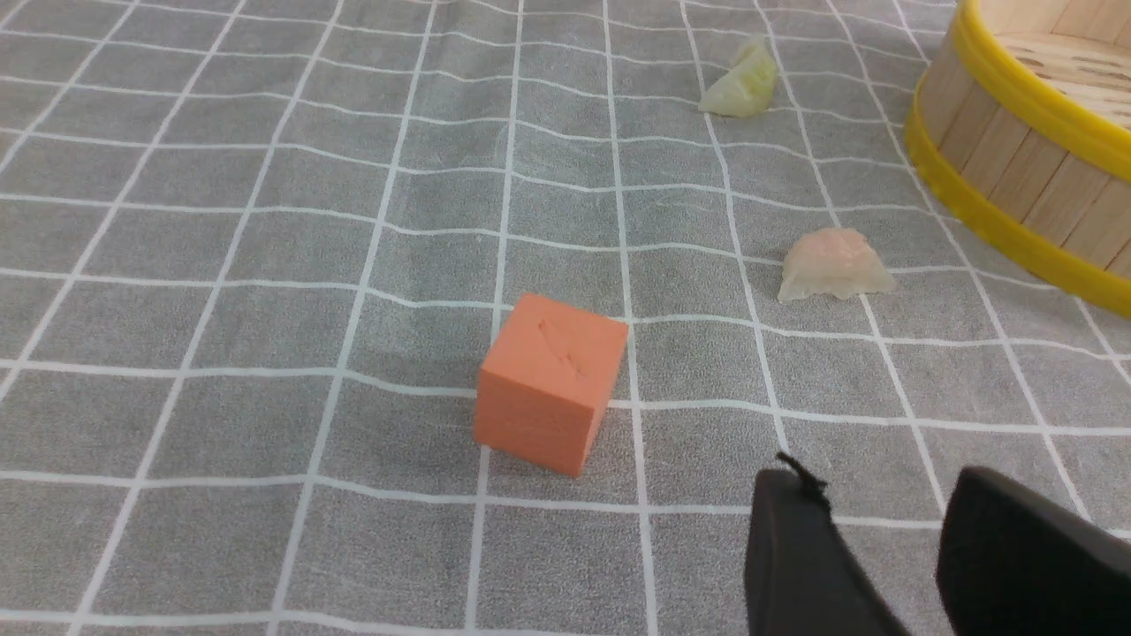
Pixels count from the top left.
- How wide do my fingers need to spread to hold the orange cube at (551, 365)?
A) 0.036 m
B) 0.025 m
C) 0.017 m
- A
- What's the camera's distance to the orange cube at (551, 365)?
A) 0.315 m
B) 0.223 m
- B
